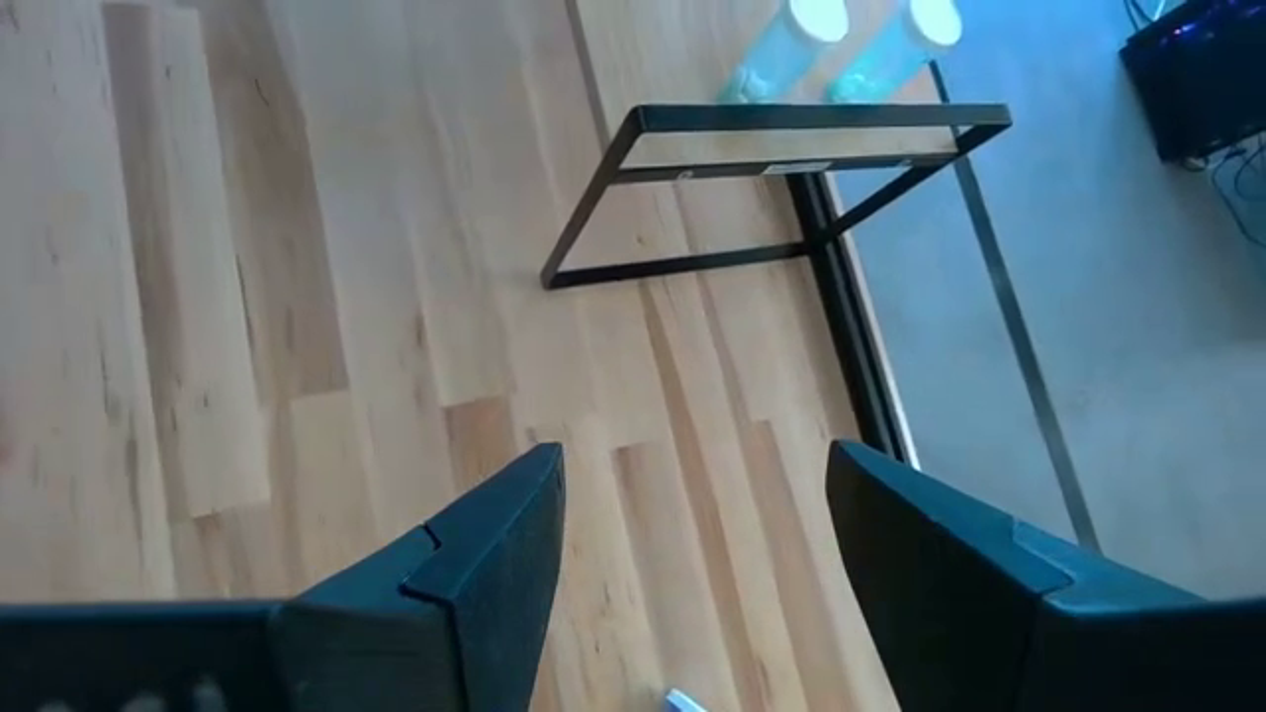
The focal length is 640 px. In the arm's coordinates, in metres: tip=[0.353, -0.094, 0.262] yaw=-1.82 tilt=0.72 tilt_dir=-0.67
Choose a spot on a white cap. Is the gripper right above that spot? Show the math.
White cap: at (938, 40)
Where the gripper would land: (500, 516)
Error right in the picture ≈ 0.134 m
Error up in the picture ≈ 0.182 m
Picture right, in the arm's axes = (cos(yaw), sin(yaw)) = (cos(-1.82), sin(-1.82)) = (-0.247, -0.969)
Picture up, in the arm's axes = (-sin(yaw), cos(yaw)) = (0.969, -0.247)
Move = error right * picture right + error up * picture up = 0.134 * (-0.247, -0.969) + 0.182 * (0.969, -0.247) = (0.143, -0.175) m
Target = tip + move = (0.353, -0.094) + (0.143, -0.175) = (0.496, -0.269) m
Distance to move = sqrt(0.143^2 + (-0.175)^2) = 0.226 m
Lined up (within 0.02 m)? 0.226 >= 0.02, so no
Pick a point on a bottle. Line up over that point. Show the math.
Bottle: at (784, 52)
Where the gripper would land: (500, 516)
Error right in the picture ≈ 0.073 m
Error up in the picture ≈ 0.171 m
Picture right, in the arm's axes = (cos(yaw), sin(yaw)) = (cos(-1.82), sin(-1.82)) = (-0.247, -0.969)
Picture up, in the arm's axes = (-sin(yaw), cos(yaw)) = (0.969, -0.247)
Move = error right * picture right + error up * picture up = 0.073 * (-0.247, -0.969) + 0.171 * (0.969, -0.247) = (0.148, -0.113) m
Target = tip + move = (0.353, -0.094) + (0.148, -0.113) = (0.501, -0.207) m
Distance to move = sqrt(0.148^2 + (-0.113)^2) = 0.186 m
Lined up to begin with (within 0.02 m)? 0.186 >= 0.02, so no
